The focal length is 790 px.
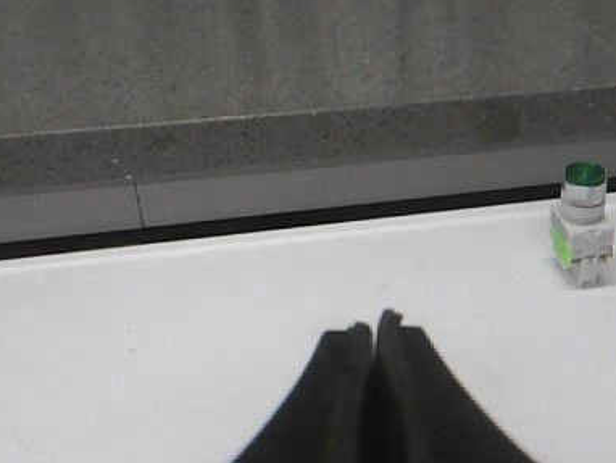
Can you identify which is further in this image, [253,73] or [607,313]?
[253,73]

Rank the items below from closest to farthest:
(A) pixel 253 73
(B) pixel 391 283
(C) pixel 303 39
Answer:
(B) pixel 391 283, (A) pixel 253 73, (C) pixel 303 39

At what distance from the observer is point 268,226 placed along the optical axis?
60.2 centimetres

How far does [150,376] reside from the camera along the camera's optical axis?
467 mm

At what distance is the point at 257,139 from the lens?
1.773ft

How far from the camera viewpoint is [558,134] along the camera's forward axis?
1.841 ft

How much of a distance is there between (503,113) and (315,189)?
0.147 metres

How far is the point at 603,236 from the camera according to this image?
0.482m

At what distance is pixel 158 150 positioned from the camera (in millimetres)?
538

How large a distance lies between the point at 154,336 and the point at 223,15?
0.342 metres

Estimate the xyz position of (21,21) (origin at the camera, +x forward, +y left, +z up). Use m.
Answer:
(0.722, 0.253, 0.187)

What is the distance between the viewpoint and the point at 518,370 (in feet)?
1.476

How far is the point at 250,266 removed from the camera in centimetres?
55.1

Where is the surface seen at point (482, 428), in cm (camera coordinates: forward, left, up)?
(8.7, -1.9, -2.2)

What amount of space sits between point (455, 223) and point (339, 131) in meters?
0.115

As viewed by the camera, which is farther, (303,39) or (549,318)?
(303,39)

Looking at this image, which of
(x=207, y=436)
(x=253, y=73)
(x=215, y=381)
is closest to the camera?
(x=207, y=436)

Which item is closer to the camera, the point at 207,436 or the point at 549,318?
the point at 207,436

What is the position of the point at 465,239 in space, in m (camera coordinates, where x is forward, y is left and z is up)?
(0.562, -0.113, -0.006)

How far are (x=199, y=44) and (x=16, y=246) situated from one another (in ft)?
0.698

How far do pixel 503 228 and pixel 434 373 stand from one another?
1.592 feet

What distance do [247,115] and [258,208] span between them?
8.2 centimetres

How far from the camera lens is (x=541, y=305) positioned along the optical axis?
1.626 feet
